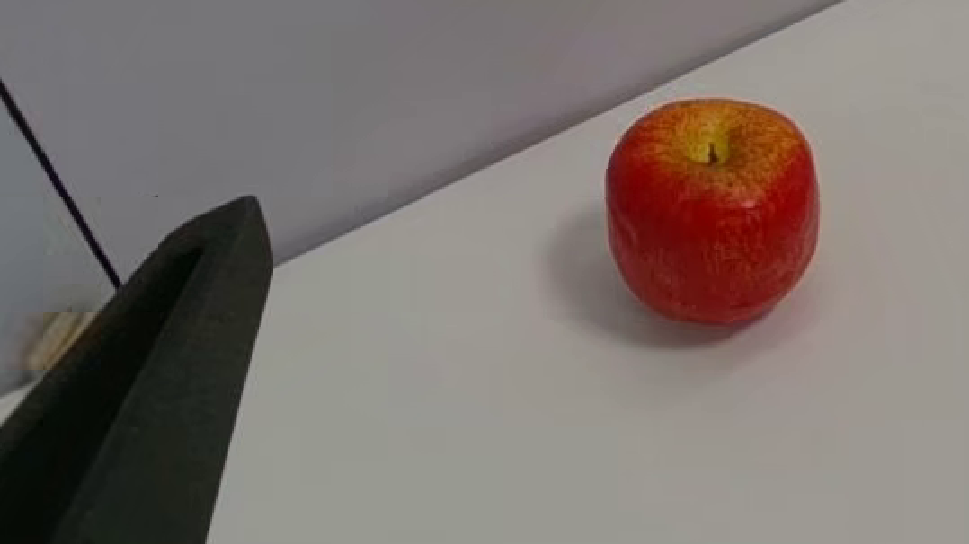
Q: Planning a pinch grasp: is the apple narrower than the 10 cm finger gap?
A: yep
